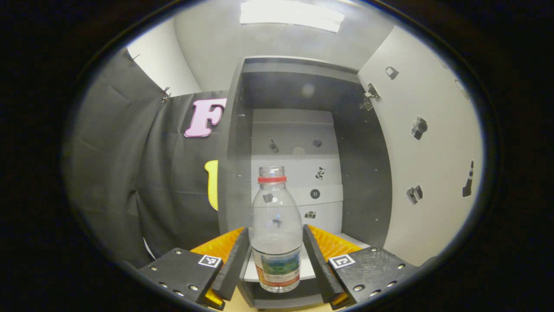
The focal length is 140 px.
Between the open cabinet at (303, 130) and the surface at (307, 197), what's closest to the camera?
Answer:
Should be the surface at (307, 197).
